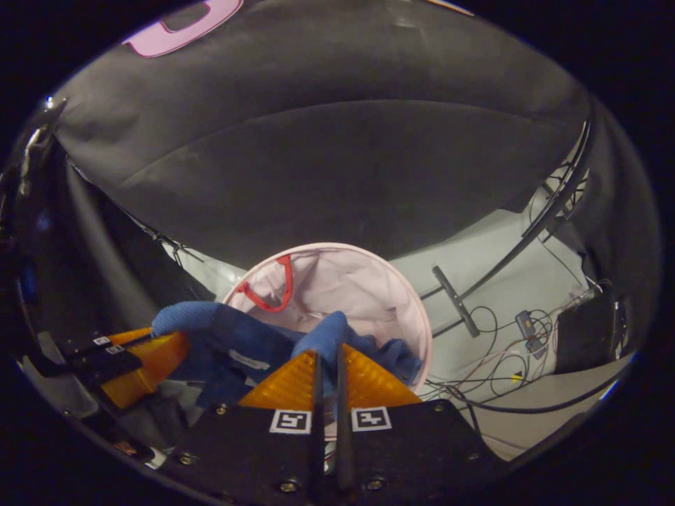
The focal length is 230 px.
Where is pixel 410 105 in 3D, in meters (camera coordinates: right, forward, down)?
(0.137, 0.313, -0.308)

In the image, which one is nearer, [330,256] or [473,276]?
[330,256]

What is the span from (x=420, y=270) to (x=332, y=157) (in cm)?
62.3

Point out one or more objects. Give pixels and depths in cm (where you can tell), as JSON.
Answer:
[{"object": "blue garment", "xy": [246, 337]}, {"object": "pale floor", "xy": [507, 281], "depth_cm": 75.1}, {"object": "laundry hamper", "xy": [367, 275], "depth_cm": 43.1}]

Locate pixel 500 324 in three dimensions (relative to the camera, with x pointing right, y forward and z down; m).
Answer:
(0.652, 0.677, 0.312)

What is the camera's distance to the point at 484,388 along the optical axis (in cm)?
57.8

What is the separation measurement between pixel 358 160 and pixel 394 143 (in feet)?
0.290

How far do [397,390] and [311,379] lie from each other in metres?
0.043

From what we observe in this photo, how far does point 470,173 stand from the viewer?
470 mm

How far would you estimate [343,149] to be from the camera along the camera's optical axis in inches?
16.11

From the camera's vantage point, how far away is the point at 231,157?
1.273 feet

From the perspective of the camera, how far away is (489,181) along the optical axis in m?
0.497

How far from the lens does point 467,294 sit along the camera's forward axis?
2.093 feet

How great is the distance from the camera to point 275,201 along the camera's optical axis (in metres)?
0.523

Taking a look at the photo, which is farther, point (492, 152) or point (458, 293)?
point (458, 293)

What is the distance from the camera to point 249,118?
0.320m

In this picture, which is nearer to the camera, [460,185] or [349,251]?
[349,251]

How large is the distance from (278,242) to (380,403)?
25.26 inches
